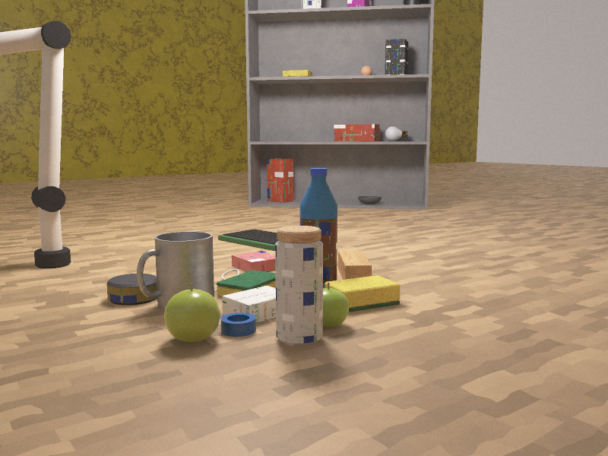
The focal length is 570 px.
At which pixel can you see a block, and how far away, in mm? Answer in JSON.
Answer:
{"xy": [353, 264], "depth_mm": 1055}

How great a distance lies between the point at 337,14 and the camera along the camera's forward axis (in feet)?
7.031

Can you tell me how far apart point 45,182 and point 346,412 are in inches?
34.90

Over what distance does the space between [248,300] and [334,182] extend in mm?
1531

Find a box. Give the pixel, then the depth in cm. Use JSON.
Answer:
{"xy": [254, 261], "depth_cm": 115.0}

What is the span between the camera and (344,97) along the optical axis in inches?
89.97

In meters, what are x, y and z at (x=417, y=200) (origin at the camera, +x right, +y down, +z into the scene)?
(0.457, -0.112, 2.303)

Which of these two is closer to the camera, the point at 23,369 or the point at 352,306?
the point at 23,369

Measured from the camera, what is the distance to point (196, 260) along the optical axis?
89.4 centimetres

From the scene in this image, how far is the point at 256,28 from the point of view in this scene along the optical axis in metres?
2.266

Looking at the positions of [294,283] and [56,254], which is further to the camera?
[56,254]

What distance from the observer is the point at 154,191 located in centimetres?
284.5

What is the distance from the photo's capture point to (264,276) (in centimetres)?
102.9

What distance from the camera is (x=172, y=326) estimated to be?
74.6cm

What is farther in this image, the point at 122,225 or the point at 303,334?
the point at 122,225

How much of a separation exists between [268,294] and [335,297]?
0.128m

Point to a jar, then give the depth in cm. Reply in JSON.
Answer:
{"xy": [299, 285], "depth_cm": 73.7}

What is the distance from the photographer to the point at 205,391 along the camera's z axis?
622 millimetres

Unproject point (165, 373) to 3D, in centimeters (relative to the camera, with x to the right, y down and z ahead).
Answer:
(-16.2, 17.0, 67.0)

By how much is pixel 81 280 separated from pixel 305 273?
22.45 inches
